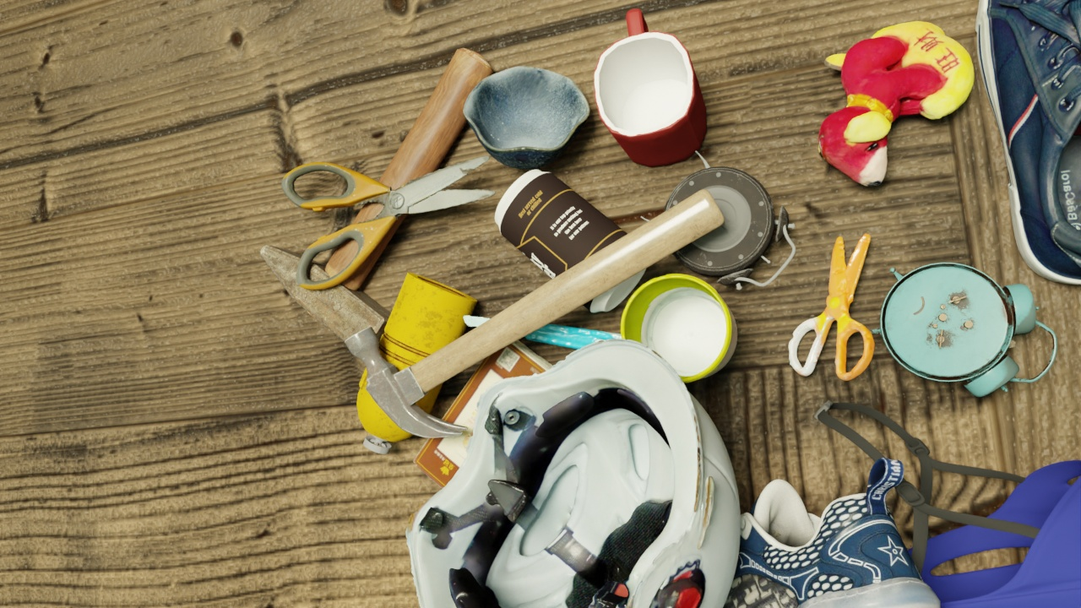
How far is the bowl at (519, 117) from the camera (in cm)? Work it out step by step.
Edge pixels: (484, 147), (571, 79)
Real size ≈ 10.0 cm
Size in pixels = √((571 - 484)² + (147 - 79)²) = 110 px
Focal length ≈ 770 px
Distance = focal length × real size / size in pixels = 770 × 10.0 / 110 = 70.0 cm
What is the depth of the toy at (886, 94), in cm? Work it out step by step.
Edge pixels: (825, 160), (953, 38)
Real size ≈ 14.0 cm
Size in pixels = √((953 - 825)² + (160 - 38)²) = 177 px
Distance = focal length × real size / size in pixels = 770 × 14.0 / 177 = 60.9 cm
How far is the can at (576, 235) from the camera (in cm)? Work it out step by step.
Edge pixels: (507, 189), (632, 291)
Real size ≈ 14.1 cm
Size in pixels = √((632 - 507)² + (291 - 189)²) = 161 px
Distance = focal length × real size / size in pixels = 770 × 14.1 / 161 = 67.4 cm
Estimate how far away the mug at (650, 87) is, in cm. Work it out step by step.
Edge pixels: (629, 9), (679, 161)
Real size ≈ 13.5 cm
Size in pixels = √((679 - 629)² + (161 - 9)²) = 160 px
Distance = focal length × real size / size in pixels = 770 × 13.5 / 160 = 65.0 cm
